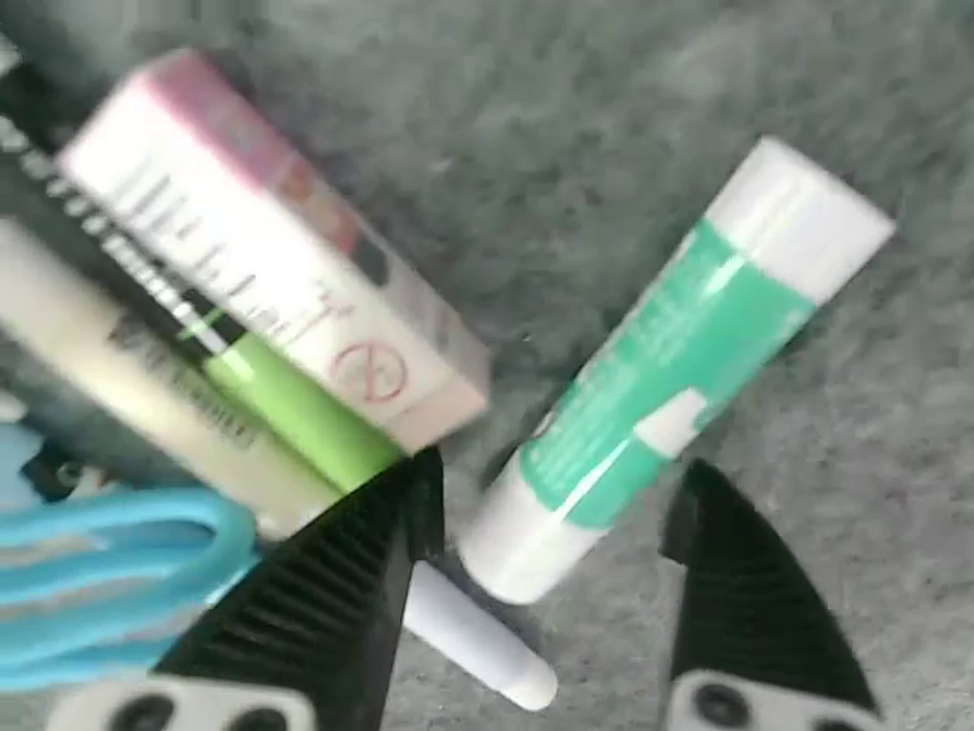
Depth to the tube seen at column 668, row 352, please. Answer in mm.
about 96 millimetres

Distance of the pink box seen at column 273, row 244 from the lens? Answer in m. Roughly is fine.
about 0.09 metres

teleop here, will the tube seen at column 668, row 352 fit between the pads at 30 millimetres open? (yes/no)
yes

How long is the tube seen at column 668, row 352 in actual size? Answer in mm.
about 82 millimetres

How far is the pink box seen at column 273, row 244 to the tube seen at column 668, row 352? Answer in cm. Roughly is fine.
about 5 centimetres

